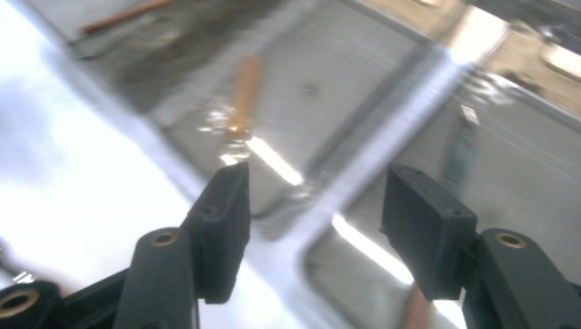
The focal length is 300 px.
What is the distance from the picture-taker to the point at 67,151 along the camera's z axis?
28.0 cm

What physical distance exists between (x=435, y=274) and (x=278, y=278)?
6.43 inches

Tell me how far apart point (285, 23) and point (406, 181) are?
287 millimetres

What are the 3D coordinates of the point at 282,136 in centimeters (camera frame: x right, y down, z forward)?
(-0.6, -2.5, 26.7)

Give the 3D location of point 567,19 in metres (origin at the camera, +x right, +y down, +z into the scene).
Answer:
(0.283, -0.147, 0.303)

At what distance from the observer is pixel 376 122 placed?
0.876ft

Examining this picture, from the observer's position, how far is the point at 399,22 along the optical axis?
31.1 centimetres

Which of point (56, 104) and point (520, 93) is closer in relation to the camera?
point (520, 93)

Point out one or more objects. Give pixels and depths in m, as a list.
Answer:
- brown handle (418,311): 0.202 m

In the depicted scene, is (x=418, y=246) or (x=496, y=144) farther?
(x=496, y=144)

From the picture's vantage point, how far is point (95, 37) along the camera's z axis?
0.338 m

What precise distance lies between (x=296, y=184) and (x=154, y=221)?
12.1 centimetres

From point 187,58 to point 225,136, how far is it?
4.37 inches

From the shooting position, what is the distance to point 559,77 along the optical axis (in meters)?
0.264

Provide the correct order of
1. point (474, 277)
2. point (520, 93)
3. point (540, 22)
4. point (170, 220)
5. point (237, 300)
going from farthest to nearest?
point (540, 22) > point (520, 93) > point (170, 220) > point (237, 300) > point (474, 277)

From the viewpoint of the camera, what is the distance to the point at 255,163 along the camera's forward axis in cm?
25.7

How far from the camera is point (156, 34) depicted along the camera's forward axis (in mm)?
335

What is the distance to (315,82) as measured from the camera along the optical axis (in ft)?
0.950
